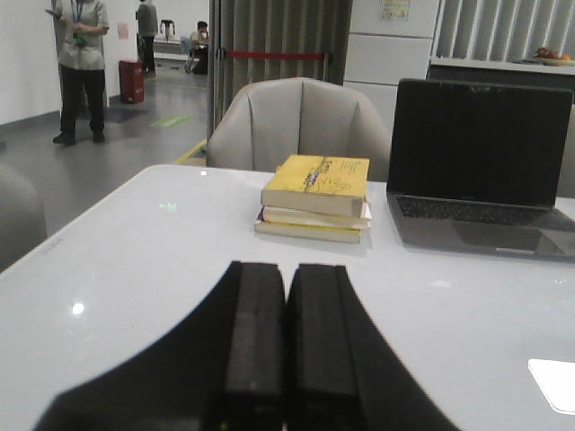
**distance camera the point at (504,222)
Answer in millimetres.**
712mm

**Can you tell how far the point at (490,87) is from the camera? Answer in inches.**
30.4in

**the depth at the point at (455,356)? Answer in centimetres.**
40.8cm

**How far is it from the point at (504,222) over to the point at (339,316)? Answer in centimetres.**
70.8cm

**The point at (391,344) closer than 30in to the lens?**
yes

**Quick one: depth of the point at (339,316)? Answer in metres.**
0.090m

